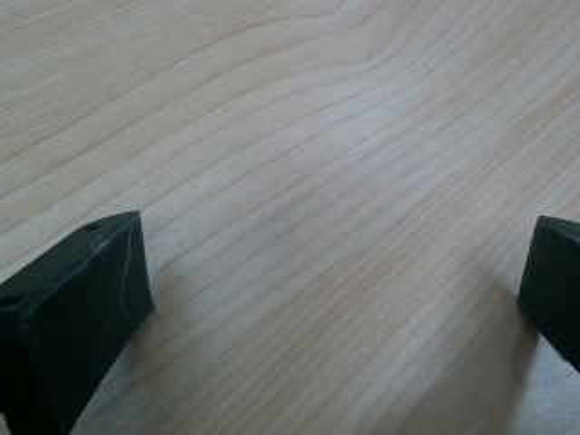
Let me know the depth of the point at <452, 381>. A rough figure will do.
around 9 centimetres
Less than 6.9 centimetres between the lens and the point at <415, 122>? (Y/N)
N
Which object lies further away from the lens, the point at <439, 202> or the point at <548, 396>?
the point at <439, 202>
